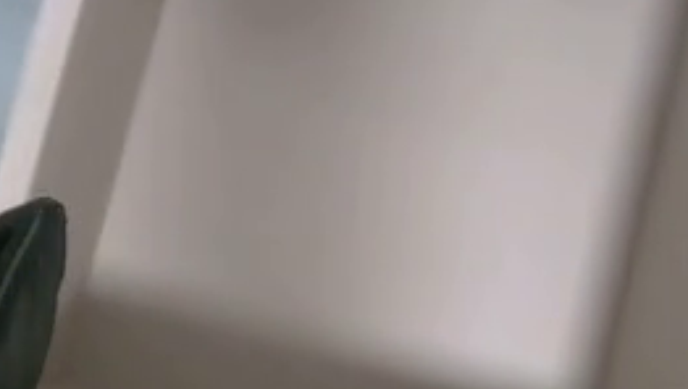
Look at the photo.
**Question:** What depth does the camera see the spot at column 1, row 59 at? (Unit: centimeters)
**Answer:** 93.6 cm

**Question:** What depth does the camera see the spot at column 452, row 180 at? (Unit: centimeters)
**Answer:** 55.2 cm

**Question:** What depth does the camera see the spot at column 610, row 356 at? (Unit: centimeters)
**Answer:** 52.9 cm

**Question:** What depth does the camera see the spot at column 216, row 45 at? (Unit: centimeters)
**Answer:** 54.6 cm

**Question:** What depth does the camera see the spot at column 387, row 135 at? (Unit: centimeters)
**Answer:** 55.5 cm

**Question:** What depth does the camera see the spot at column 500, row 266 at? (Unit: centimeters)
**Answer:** 54.7 cm

